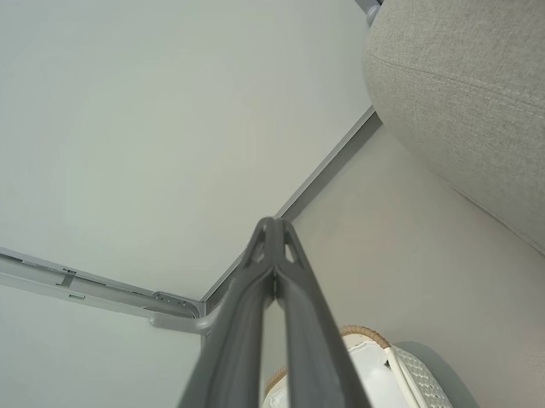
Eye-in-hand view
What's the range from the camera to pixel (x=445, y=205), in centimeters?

51.3

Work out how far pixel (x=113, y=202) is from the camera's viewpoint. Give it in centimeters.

67.5

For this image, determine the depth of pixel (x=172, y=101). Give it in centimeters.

57.5

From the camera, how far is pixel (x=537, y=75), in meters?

0.161

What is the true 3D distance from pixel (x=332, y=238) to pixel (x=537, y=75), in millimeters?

569

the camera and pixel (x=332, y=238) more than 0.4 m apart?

yes

